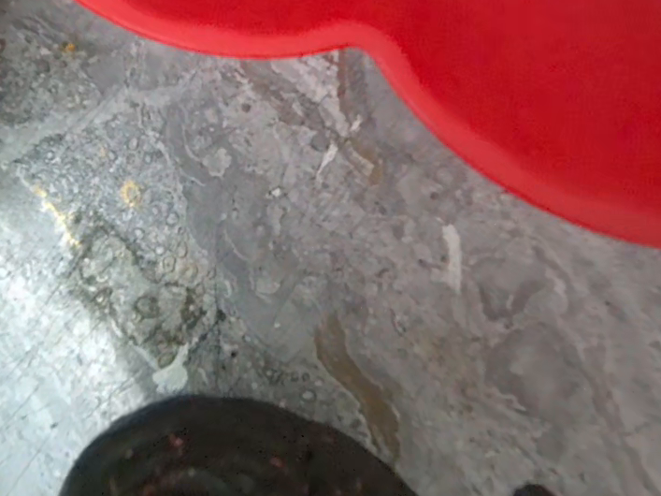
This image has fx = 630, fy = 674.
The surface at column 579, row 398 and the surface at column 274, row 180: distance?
2.9 in.
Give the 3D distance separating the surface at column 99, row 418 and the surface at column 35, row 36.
3.3 in.
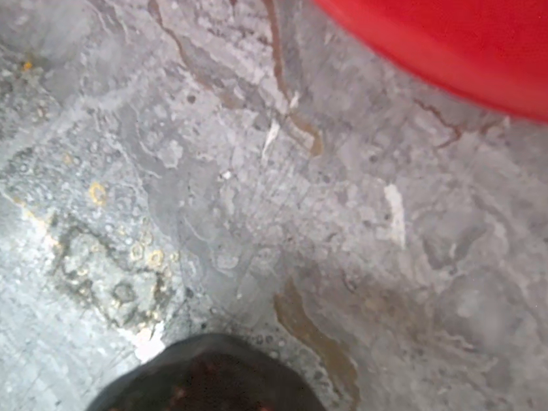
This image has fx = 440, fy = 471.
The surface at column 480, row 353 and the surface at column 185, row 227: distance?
2.8 in.
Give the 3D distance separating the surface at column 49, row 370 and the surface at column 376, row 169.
3.7 in.
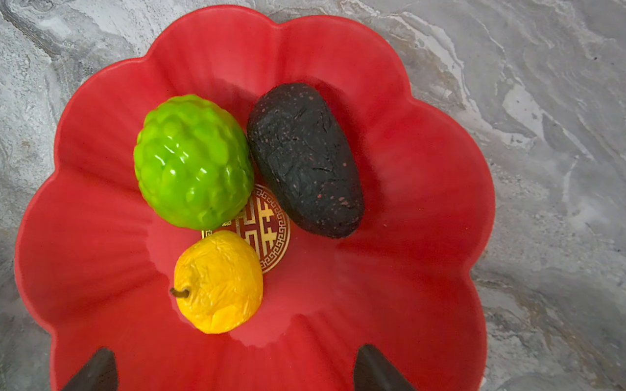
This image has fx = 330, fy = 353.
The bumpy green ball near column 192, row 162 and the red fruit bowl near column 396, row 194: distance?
4.8 in.
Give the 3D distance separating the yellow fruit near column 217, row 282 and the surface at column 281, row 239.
2.6 in.
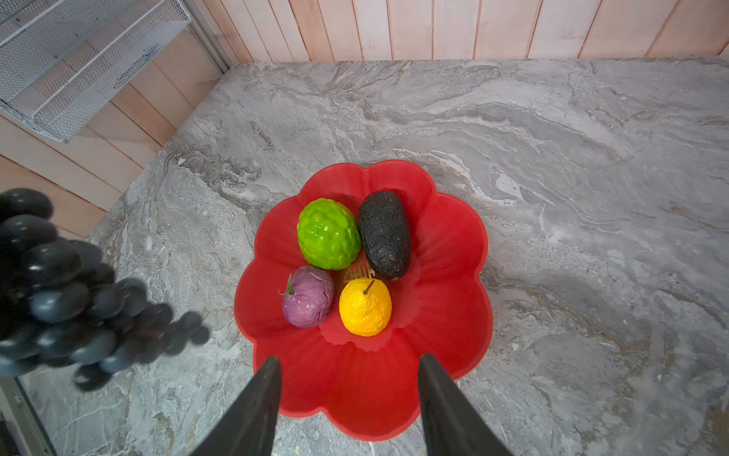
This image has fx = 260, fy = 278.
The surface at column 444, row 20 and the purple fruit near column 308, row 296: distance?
17.7 in.
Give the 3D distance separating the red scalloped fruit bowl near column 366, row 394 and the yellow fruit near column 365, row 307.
2.6 in.
